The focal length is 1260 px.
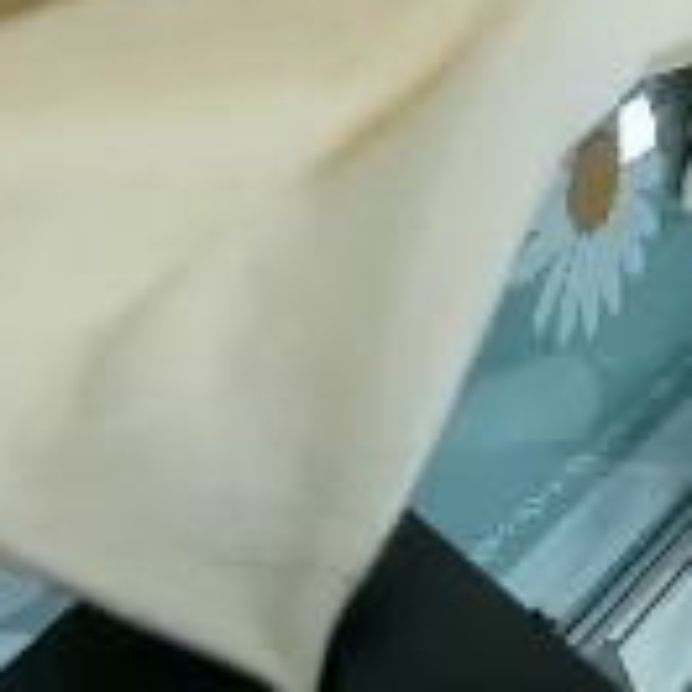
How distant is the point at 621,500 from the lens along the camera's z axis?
1.761 ft

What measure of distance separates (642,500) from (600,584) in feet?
0.14

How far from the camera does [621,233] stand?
0.49m

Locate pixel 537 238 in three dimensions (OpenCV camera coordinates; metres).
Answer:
(0.068, -0.038, 0.448)

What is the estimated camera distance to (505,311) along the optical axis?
1.447 ft

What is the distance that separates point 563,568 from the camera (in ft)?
1.68

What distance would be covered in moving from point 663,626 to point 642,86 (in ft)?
0.83

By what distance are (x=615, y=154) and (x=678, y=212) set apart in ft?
0.20

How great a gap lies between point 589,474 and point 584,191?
11.7 cm

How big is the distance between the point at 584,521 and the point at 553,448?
49 millimetres

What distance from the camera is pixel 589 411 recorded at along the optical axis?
50.0 cm

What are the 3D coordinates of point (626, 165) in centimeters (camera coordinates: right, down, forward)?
(10.8, -7.0, 48.7)

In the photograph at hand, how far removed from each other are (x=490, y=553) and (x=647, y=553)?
0.13 m

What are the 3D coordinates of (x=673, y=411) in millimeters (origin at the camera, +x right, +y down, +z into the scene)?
(144, 29, 560)

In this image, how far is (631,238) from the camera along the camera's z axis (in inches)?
19.70

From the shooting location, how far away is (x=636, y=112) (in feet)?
1.59

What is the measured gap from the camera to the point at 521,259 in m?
0.44

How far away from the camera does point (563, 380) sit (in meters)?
0.48
